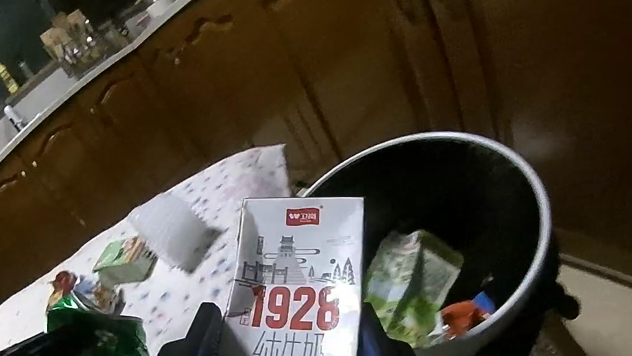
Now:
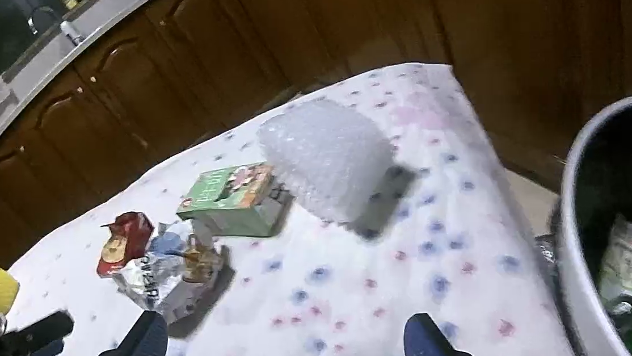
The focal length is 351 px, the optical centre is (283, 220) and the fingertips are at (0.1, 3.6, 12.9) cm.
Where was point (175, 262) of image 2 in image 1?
[89, 297]
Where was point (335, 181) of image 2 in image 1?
[164, 243]
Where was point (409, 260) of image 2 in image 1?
[205, 281]
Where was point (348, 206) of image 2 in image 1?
[178, 257]
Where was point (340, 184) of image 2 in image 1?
[167, 244]
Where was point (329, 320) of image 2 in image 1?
[165, 319]
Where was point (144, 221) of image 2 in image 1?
[72, 276]
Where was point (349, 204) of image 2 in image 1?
[178, 256]
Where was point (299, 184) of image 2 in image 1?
[154, 247]
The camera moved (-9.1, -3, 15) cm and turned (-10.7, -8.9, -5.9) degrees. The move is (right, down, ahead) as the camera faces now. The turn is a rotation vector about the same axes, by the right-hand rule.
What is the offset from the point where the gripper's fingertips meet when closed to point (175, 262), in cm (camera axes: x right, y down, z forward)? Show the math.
Match in image 1: (89, 297)
Lens distortion: too large to triangulate
Depth by eye ≈ 22.6 cm
Right of the camera ≈ -7.2 cm
Down from the camera ≈ 2.8 cm
From the fingertips = (right, down, depth) - fingertips = (-7.2, 2.8, 22.6) - (0.1, 3.6, 12.9) = (-7.3, -0.8, 9.7) cm
Between the fingers? no
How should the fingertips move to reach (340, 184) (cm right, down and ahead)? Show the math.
Match in image 1: (167, 244)
Lens distortion: too large to triangulate
Depth by eye ≈ 19.0 cm
Right of the camera = (x - centre x) * depth / focal length = (340 - 283) * 19.0 / 351 = 3.1 cm
Down from the camera = (y - centre y) * depth / focal length = (184 - 220) * 19.0 / 351 = -1.9 cm
From the fingertips = (right, down, depth) - fingertips = (3.1, -1.9, 19.0) - (0.1, 3.6, 12.9) = (3.0, -5.5, 6.1) cm
Between the fingers? no
